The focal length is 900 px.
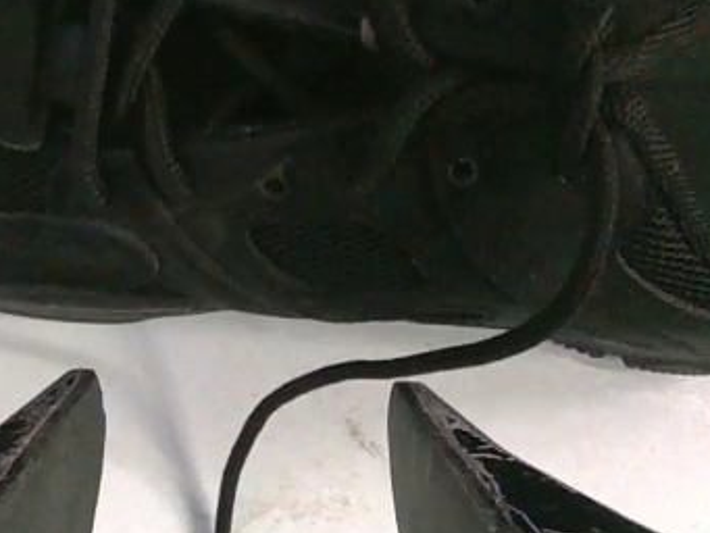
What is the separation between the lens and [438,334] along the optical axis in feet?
0.79

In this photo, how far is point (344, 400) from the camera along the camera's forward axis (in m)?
0.23

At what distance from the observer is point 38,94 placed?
14.4cm

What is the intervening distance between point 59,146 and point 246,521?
12.2 cm

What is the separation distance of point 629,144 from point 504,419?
0.12m

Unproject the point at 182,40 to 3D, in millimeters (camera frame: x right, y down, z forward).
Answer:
(-28, -37, 144)

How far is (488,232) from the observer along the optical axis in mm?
147

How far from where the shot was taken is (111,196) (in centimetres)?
14.9

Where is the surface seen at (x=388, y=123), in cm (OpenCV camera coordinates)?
(0.5, -2.2, 13.8)

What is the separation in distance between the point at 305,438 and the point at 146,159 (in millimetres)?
110

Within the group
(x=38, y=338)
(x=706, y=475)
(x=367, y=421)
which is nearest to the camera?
(x=38, y=338)

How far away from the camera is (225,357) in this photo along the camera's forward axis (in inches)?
8.93

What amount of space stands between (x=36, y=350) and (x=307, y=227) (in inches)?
3.92

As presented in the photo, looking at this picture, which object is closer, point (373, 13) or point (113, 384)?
point (373, 13)

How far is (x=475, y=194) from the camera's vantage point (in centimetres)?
14.3

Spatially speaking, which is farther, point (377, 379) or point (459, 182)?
point (377, 379)

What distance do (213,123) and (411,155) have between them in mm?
32

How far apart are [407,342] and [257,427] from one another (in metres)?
0.04

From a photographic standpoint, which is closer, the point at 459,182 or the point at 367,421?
the point at 459,182

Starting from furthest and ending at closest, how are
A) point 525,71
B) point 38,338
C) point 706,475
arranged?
point 706,475 → point 38,338 → point 525,71

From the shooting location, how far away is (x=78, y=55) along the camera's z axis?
0.14 metres

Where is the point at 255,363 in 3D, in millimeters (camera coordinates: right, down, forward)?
(-26, 25, 229)

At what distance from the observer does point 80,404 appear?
0.13 meters
